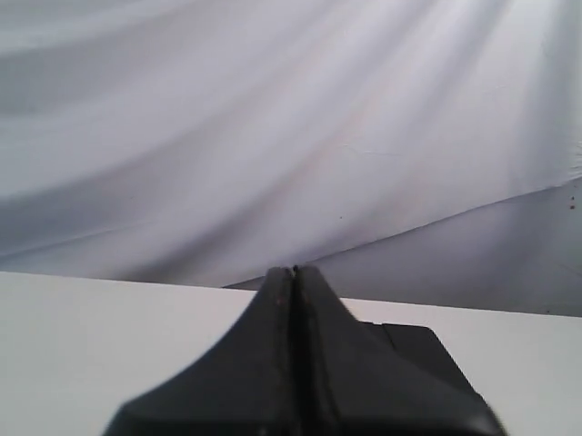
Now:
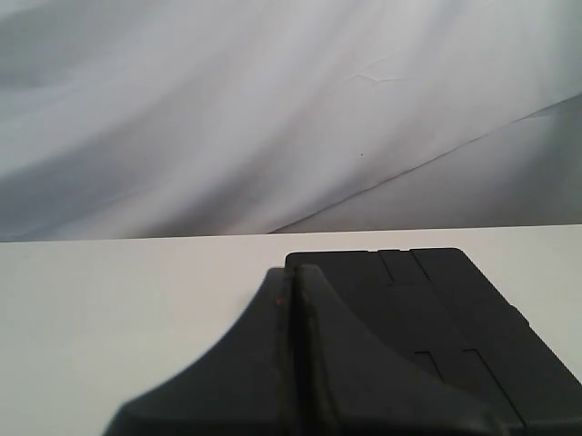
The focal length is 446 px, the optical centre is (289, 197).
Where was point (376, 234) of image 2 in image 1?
[350, 301]
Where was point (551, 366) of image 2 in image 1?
out of view
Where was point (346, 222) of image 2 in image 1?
hidden
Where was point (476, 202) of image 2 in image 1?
[445, 276]
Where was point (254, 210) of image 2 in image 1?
[231, 261]
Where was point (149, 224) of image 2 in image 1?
[124, 265]
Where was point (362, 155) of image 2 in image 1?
[342, 220]
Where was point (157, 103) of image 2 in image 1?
[152, 148]
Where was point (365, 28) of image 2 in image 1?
[356, 104]
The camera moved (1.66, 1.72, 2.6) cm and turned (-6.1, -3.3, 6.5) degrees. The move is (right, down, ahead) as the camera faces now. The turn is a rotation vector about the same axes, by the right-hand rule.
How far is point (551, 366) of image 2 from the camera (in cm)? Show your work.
Same point in image 1: out of view, so can't triangulate
Depth ≈ 34.0 cm
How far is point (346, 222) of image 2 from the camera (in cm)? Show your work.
Same point in image 1: hidden, so can't triangulate
Depth ≈ 99.6 cm
